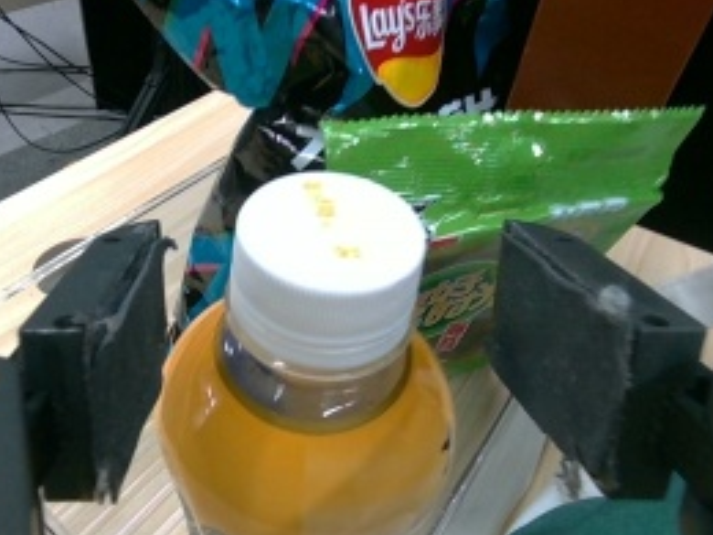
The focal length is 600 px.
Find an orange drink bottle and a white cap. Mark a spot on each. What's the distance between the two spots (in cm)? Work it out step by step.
Orange drink bottle: pixel (305, 418), depth ≈ 9.5 cm
White cap: pixel (327, 231), depth ≈ 9.0 cm
Gap in the image plane ≈ 3.0 cm
Depth gap = 9.5 − 9.0 = 0.5 cm
Straight-line distance = √(gap in the image plane² + depth gap²) = √(3.0² + 0.5²) = 3.0 cm
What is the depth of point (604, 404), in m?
0.073
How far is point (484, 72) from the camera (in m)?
0.238
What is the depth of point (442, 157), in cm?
15.5
